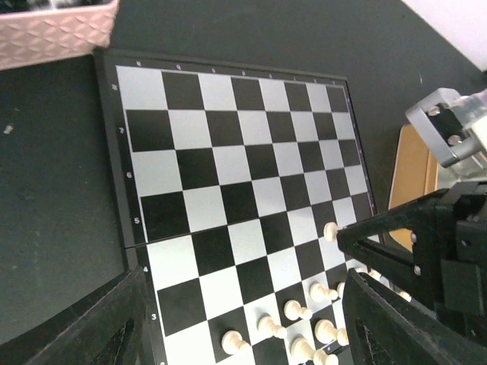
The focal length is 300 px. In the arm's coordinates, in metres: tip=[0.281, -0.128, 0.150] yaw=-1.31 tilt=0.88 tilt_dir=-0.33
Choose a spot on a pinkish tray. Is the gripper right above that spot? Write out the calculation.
Pinkish tray: pixel (44, 36)
Going straight down, the gripper lands at: (143, 273)
Error right in the image ≈ -0.076 m
Error up in the image ≈ 0.137 m
Image right, in the arm's axes = (cos(yaw), sin(yaw)) = (cos(-1.31), sin(-1.31)) = (0.258, -0.966)
Image up, in the arm's axes = (-sin(yaw), cos(yaw)) = (0.966, 0.258)
Move = error right * image right + error up * image up = -0.076 * (0.258, -0.966) + 0.137 * (0.966, 0.258) = (0.113, 0.109) m
Target = tip + move = (0.281, -0.128) + (0.113, 0.109) = (0.394, -0.019) m
Distance to move = sqrt(0.113^2 + 0.109^2) = 0.157 m
Lined up (within 0.02 m)? 0.157 >= 0.02, so no
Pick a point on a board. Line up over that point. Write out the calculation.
Board: pixel (237, 159)
Going straight down, the gripper lands at: (143, 273)
Error right in the image ≈ 0.069 m
Error up in the image ≈ 0.091 m
Image right, in the arm's axes = (cos(yaw), sin(yaw)) = (cos(-1.31), sin(-1.31)) = (0.258, -0.966)
Image up, in the arm's axes = (-sin(yaw), cos(yaw)) = (0.966, 0.258)
Move = error right * image right + error up * image up = 0.069 * (0.258, -0.966) + 0.091 * (0.966, 0.258) = (0.106, -0.043) m
Target = tip + move = (0.281, -0.128) + (0.106, -0.043) = (0.387, -0.171) m
Distance to move = sqrt(0.106^2 + (-0.043)^2) = 0.114 m
Lined up to begin with (within 0.02 m)? 0.114 >= 0.02, so no
